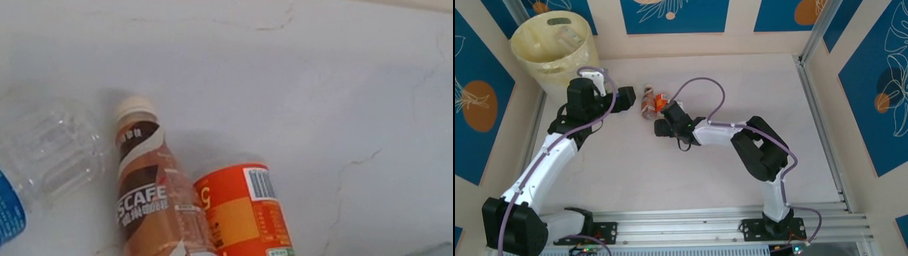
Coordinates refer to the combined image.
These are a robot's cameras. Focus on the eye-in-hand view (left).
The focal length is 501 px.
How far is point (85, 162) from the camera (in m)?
0.353
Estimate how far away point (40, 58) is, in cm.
41.3
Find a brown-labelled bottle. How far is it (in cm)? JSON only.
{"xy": [155, 216], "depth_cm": 31.2}
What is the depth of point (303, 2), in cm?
58.5
